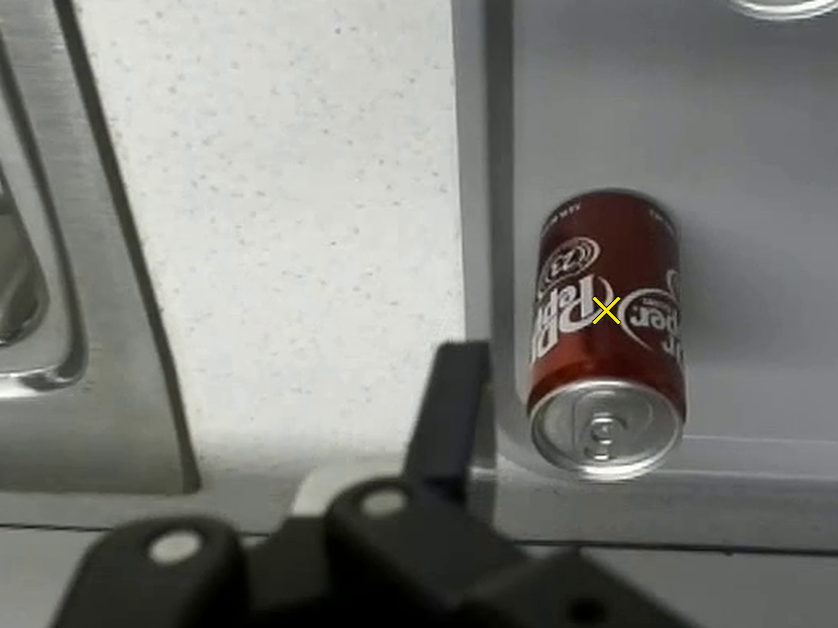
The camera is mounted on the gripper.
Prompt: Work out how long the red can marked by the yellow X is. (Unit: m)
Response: around 0.114 metres

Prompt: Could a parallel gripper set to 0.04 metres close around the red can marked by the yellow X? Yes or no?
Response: no

